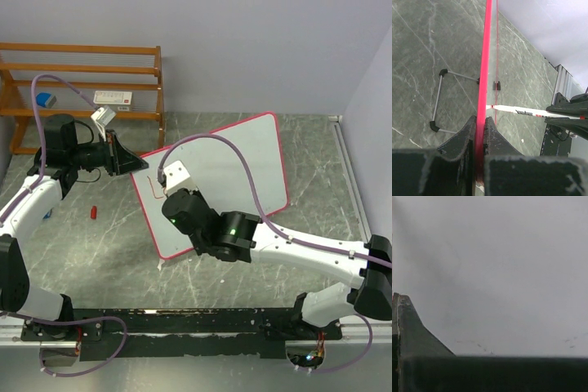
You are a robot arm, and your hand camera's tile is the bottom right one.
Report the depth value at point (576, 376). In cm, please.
3.7cm
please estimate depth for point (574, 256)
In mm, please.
280mm
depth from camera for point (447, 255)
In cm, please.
24.5cm
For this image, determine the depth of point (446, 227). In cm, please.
22.8cm
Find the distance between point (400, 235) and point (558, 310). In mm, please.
153mm
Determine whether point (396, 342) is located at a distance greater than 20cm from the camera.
No
